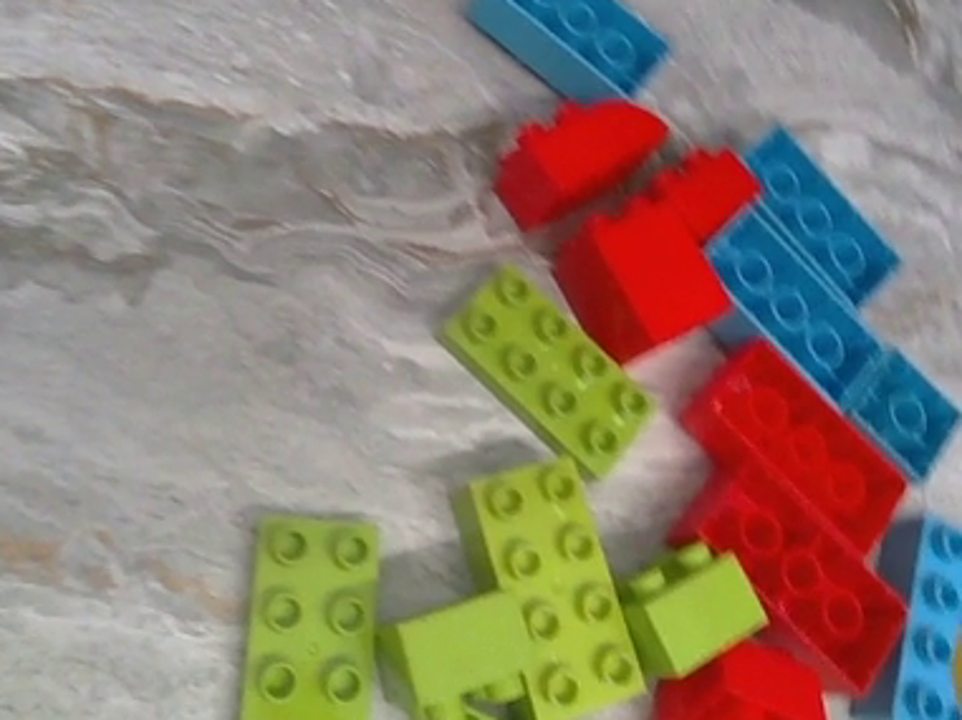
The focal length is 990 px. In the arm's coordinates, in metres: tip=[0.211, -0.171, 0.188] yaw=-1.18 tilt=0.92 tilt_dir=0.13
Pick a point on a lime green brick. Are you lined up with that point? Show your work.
Lime green brick: pixel (528, 531)
Going straight down, the gripper lands at: (247, 683)
Error right in the image ≈ 0.070 m
Error up in the image ≈ 0.038 m
Image right, in the arm's axes = (cos(yaw), sin(yaw)) = (cos(-1.18), sin(-1.18)) = (0.381, -0.925)
Image up, in the arm's axes = (-sin(yaw), cos(yaw)) = (0.925, 0.381)
Move = error right × image right + error up × image up = 0.070 × (0.381, -0.925) + 0.038 × (0.925, 0.381) = (0.062, -0.050) m
Target = tip + move = (0.211, -0.171) + (0.062, -0.050) = (0.273, -0.221) m
Length of the move = √(0.062² + (-0.050)²) = 0.080 m
Lined up (within 0.02 m)? 0.080 ≥ 0.02, so no
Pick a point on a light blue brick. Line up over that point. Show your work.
Light blue brick: pixel (551, 18)
Going straight down, the gripper lands at: (247, 683)
Error right in the image ≈ 0.083 m
Error up in the image ≈ 0.206 m
Image right, in the arm's axes = (cos(yaw), sin(yaw)) = (cos(-1.18), sin(-1.18)) = (0.381, -0.925)
Image up, in the arm's axes = (-sin(yaw), cos(yaw)) = (0.925, 0.381)
Move = error right × image right + error up × image up = 0.083 × (0.381, -0.925) + 0.206 × (0.925, 0.381) = (0.222, 0.002) m
Target = tip + move = (0.211, -0.171) + (0.222, 0.002) = (0.433, -0.169) m
Length of the move = √(0.222² + 0.002²) = 0.222 m
Lined up to begin with (within 0.02 m)? 0.222 ≥ 0.02, so no
